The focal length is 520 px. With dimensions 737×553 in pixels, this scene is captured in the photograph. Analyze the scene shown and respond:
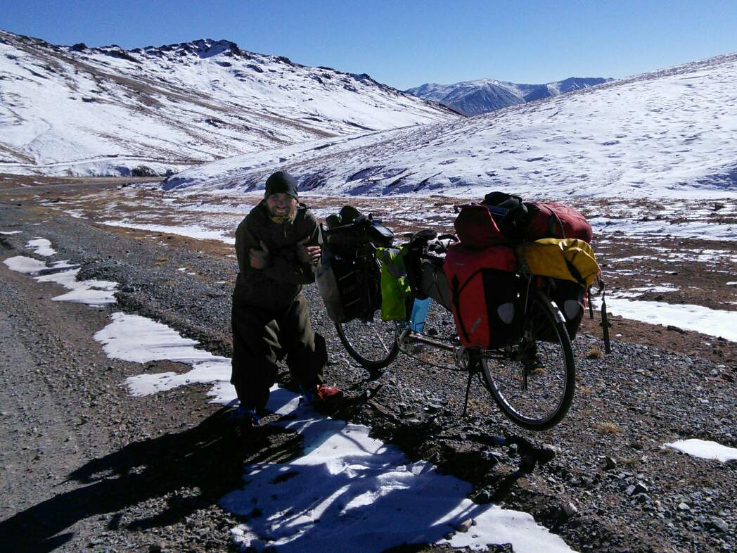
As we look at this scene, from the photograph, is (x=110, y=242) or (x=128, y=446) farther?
(x=110, y=242)

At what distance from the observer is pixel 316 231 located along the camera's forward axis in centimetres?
481

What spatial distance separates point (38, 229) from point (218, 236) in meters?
7.38

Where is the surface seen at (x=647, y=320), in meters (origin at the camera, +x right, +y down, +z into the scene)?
(4.41, 0.70, 8.21)

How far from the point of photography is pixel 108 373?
243 inches

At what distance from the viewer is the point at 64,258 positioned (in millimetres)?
14086

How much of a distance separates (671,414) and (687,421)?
6.4 inches

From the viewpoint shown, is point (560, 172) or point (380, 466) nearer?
point (380, 466)

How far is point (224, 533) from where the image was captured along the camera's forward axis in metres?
3.34

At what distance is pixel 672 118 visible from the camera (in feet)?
171

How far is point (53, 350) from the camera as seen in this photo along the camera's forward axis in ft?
23.2

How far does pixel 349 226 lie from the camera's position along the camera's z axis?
5648mm

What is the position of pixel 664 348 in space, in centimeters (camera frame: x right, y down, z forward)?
(368, 89, 644)

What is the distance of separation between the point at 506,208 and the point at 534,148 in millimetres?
49951

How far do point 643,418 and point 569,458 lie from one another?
1.09 metres

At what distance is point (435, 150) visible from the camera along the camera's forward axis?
5712 cm

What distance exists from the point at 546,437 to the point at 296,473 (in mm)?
1990

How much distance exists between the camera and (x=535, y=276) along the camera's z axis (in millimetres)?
3859

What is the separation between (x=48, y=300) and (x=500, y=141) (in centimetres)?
5151

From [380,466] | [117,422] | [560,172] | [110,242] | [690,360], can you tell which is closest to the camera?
[380,466]

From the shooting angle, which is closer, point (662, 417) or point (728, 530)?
point (728, 530)

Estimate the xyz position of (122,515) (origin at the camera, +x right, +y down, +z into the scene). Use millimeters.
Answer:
(-1690, 1641, 3566)

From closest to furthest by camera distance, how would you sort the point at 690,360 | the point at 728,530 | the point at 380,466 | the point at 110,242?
1. the point at 728,530
2. the point at 380,466
3. the point at 690,360
4. the point at 110,242
